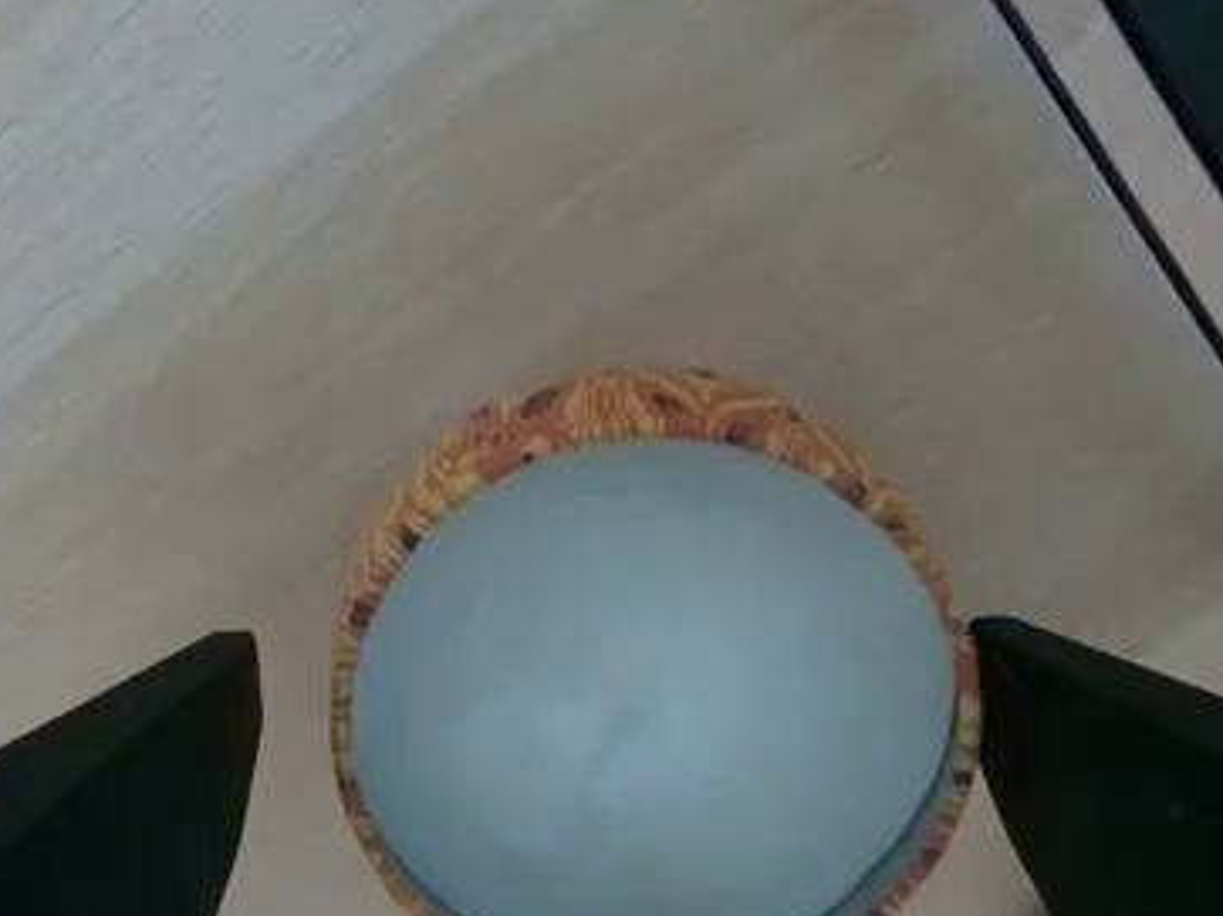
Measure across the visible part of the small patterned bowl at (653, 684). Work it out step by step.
Physical size: about 5.9 cm
Edges: (331, 705), (976, 677)
Size in pixels = sqrt((976 - 331)^2 + (705 - 677)^2) = 646 px
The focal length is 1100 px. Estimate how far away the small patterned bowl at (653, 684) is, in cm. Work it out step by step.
Distance from the camera = focal length * physical size / size in pixels = 1100 * 5.9 / 646 = 10.0 cm
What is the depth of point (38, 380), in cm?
12.4
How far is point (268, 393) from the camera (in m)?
0.123
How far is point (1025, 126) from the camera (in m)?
0.113
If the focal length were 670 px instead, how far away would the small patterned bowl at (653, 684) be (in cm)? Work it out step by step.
Distance from the camera = focal length * physical size / size in pixels = 670 * 5.9 / 646 = 6.1 cm
